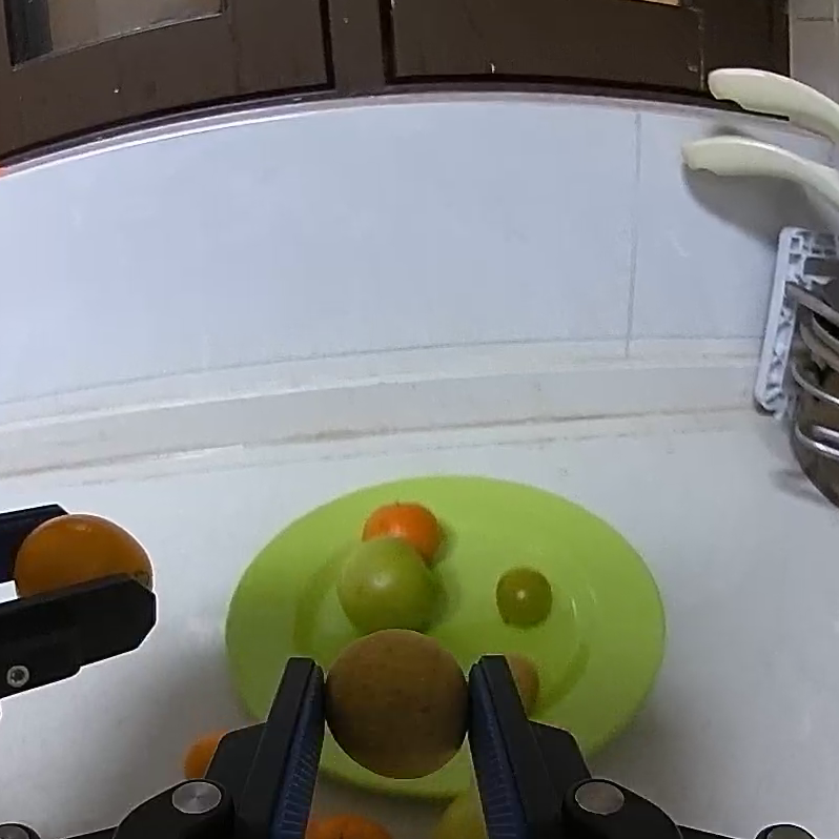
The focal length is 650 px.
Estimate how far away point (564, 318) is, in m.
0.474
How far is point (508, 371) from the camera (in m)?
0.483
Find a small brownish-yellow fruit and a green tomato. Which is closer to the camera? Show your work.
Small brownish-yellow fruit: at (394, 686), depth ≈ 11.1 cm
Green tomato: at (388, 586), depth ≈ 29.9 cm
Compare the depths: 11.1 < 29.9
Answer: small brownish-yellow fruit
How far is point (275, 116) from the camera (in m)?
0.377
